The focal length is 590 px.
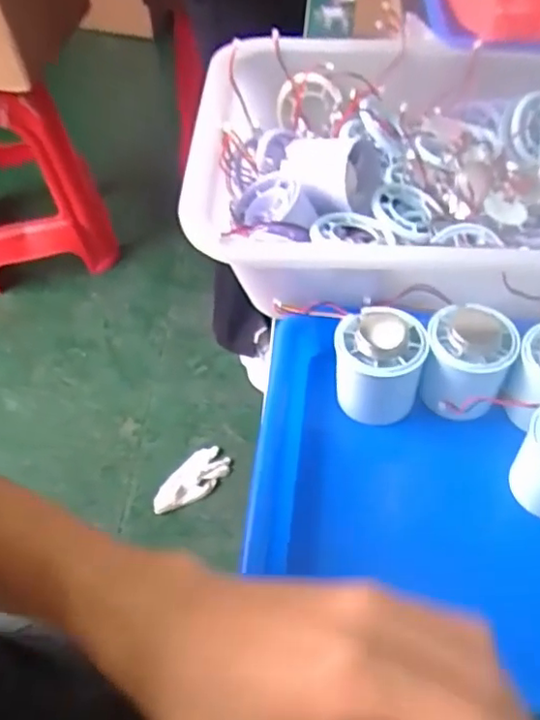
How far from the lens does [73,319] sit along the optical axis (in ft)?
4.819

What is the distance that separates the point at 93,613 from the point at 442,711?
0.118 meters

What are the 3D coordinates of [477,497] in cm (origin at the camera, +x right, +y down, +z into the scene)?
(14.4, 9.8, 38.1)

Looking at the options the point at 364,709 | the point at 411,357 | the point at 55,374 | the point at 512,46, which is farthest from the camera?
the point at 55,374

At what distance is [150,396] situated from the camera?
1.347m

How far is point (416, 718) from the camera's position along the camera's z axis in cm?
14.5

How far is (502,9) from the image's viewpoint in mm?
492

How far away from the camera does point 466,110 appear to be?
1.698 feet

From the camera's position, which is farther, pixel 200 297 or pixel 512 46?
pixel 200 297

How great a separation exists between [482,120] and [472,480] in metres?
0.314

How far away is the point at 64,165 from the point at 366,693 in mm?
1453

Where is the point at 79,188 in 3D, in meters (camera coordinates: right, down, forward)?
(-0.408, -0.353, 1.486)

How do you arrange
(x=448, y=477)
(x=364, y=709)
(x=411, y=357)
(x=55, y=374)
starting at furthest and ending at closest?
(x=55, y=374)
(x=448, y=477)
(x=411, y=357)
(x=364, y=709)

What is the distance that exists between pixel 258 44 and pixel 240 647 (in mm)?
487

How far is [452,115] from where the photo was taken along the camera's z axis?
1.717ft

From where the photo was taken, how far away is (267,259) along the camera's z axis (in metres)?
0.359

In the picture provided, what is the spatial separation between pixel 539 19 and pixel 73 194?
1.162 meters

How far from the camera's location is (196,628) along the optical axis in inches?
6.99

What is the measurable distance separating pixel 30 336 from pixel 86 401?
205 millimetres

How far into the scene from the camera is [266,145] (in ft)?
1.517

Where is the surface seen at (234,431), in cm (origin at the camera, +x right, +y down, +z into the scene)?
(-6.5, 16.4, 122.7)

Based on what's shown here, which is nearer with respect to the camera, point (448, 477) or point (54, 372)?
point (448, 477)

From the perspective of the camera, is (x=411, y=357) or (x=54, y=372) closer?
(x=411, y=357)
